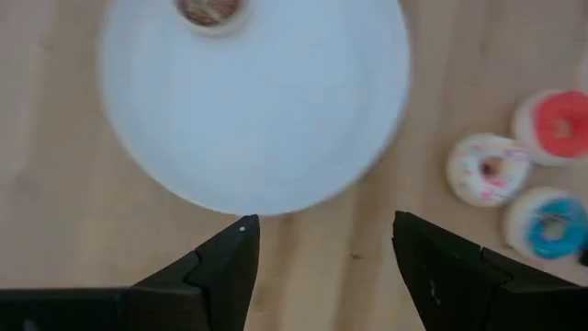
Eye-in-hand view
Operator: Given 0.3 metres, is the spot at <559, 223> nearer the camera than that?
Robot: Yes.
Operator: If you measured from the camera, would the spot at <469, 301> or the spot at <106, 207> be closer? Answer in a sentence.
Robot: Looking at the spot at <469, 301> and the spot at <106, 207>, the camera sits closer to the spot at <469, 301>.
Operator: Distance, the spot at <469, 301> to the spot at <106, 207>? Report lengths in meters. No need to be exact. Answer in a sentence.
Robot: A straight line from the spot at <469, 301> to the spot at <106, 207> would be 0.23 metres long.
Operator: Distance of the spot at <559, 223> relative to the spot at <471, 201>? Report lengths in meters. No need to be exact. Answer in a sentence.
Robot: The real-world distance between the spot at <471, 201> and the spot at <559, 223> is approximately 0.06 metres.
